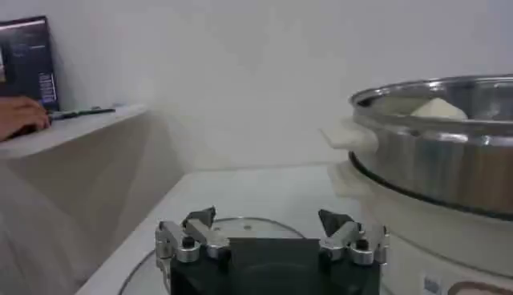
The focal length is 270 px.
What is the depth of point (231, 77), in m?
0.677
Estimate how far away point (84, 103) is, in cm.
75.6
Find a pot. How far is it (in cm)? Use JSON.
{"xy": [441, 159], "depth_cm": 20.4}
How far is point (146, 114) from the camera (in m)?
0.743
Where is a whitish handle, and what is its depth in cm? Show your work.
Pixel: (348, 136)
Edges: (320, 130), (377, 139)
Apparent span = √((377 - 320)² + (139 - 130)²) = 58 px
Actual span ≈ 6.2 cm
Depth = focal length · actual span / apparent span = 270 · 6.2 / 58 = 28.9 cm
